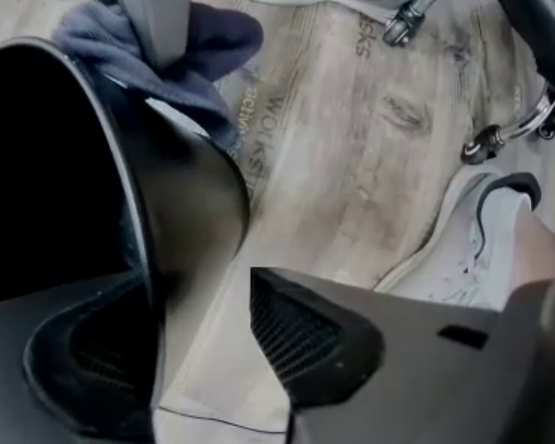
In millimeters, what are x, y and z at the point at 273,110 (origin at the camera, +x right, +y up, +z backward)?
(1, 147, -282)

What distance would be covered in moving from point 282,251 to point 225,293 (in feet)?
0.332

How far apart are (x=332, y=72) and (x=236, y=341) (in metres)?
0.412

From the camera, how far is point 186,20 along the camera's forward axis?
0.078m

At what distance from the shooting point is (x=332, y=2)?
25.3cm

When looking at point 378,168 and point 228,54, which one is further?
point 378,168

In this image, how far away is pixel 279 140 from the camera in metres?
0.290

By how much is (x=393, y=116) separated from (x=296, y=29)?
0.185 meters

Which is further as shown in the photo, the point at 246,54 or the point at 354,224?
the point at 354,224

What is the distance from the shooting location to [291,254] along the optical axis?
12.60 inches

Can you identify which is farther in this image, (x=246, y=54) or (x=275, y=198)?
(x=275, y=198)

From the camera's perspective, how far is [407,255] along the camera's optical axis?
1.074 ft

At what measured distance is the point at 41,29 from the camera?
0.203 metres

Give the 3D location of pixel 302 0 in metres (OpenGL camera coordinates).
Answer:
(0.061, 0.313, -0.243)

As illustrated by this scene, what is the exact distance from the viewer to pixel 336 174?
302 millimetres

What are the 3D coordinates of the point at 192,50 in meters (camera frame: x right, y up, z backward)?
(-0.049, 0.110, -0.111)

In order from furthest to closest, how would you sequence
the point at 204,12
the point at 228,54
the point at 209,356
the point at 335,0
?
the point at 209,356, the point at 335,0, the point at 228,54, the point at 204,12

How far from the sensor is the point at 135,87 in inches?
3.30

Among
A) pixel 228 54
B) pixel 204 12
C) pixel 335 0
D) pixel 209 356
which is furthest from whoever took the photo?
pixel 209 356

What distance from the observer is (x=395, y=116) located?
292 mm

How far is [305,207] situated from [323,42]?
23.5 centimetres

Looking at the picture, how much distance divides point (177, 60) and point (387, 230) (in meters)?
0.318

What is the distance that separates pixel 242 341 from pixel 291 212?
0.209m
